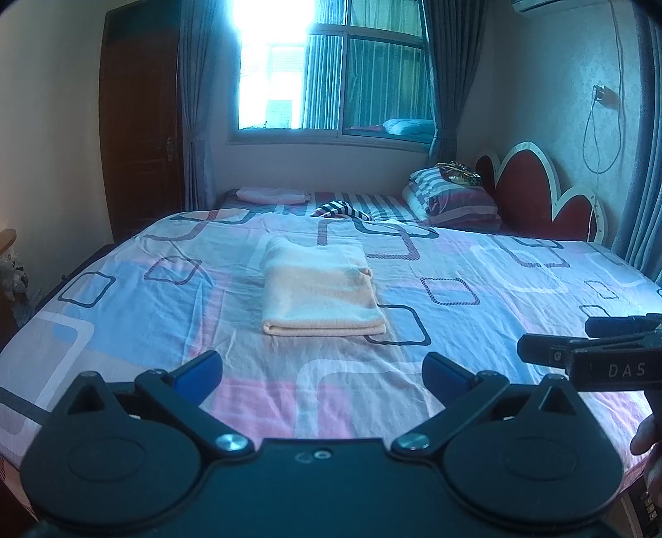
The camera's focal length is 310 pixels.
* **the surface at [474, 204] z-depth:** 168.2 cm
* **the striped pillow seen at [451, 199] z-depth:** 171.8 cm
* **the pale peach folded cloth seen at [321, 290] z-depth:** 51.5 cm
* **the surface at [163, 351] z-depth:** 37.6 cm
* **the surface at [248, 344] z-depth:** 41.4 cm
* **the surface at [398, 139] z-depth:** 223.9 cm
